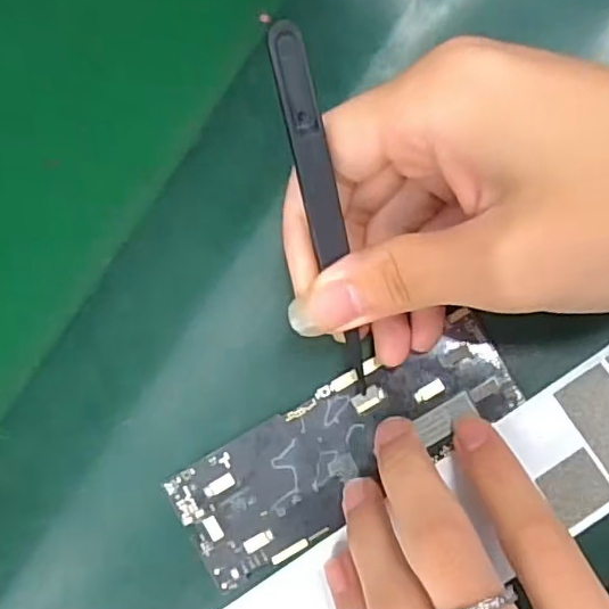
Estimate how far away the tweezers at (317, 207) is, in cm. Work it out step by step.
Edges: (280, 21), (363, 388)
Actual size across the line of sight ≈ 11.2 cm
Size in pixels = √((363 − 280)² + (388 − 21)²) = 376 px
Focal length ≈ 650 px
Depth = focal length × actual size ÷ size in pixels = 650 × 11.2 ÷ 376 = 19.4 cm
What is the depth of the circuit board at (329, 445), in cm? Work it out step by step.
Edges: (195, 543), (498, 351)
Actual size across the line of sight ≈ 12.6 cm
Size in pixels = √((498 − 195)² + (543 − 351)²) = 359 px
Depth = focal length × actual size ÷ size in pixels = 650 × 12.6 ÷ 359 = 22.8 cm
